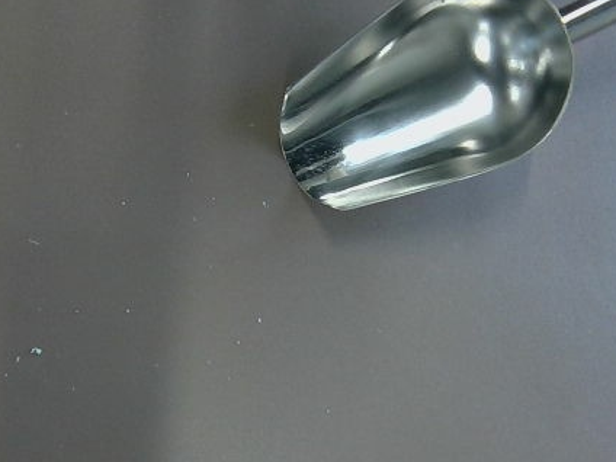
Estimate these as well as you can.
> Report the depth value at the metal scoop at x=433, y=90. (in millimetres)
approx. 346 mm
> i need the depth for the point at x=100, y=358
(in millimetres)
approx. 351 mm
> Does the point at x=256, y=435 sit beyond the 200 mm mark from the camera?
yep
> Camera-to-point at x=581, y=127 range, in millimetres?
approx. 377 mm
